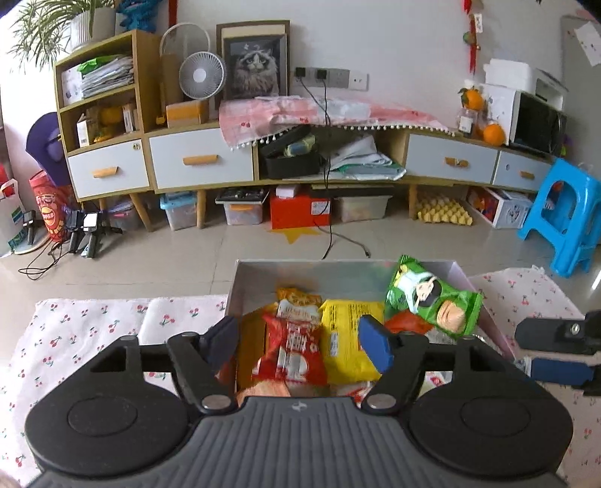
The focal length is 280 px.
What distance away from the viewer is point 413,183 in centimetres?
98.9

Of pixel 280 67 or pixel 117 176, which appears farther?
pixel 280 67

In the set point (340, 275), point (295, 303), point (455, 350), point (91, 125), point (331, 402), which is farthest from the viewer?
point (91, 125)

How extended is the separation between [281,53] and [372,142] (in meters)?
0.507

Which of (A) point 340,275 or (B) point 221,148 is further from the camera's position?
(B) point 221,148

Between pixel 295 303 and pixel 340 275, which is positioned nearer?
pixel 295 303

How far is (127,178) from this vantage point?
867 mm

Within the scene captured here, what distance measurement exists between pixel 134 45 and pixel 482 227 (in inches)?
62.64

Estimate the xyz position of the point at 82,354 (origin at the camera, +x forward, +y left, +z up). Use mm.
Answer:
(218, 230, -106)

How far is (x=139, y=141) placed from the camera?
796 mm

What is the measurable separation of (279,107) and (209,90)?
267 mm

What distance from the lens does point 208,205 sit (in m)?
1.070

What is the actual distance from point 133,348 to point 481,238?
4.245 ft

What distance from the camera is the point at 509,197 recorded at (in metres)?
1.031

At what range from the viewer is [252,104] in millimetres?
855

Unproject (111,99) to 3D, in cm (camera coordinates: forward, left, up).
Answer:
(82.1, 76.4, 63.8)

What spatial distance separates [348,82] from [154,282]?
3.529 feet

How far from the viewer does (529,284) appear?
0.310 meters

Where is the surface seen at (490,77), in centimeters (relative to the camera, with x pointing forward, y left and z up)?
(87.2, -90.3, 83.3)

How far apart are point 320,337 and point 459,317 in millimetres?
118

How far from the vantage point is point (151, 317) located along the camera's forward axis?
27.1 cm

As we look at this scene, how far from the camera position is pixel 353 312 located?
0.235m

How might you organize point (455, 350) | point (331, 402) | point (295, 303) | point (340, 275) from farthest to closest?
point (340, 275)
point (295, 303)
point (455, 350)
point (331, 402)
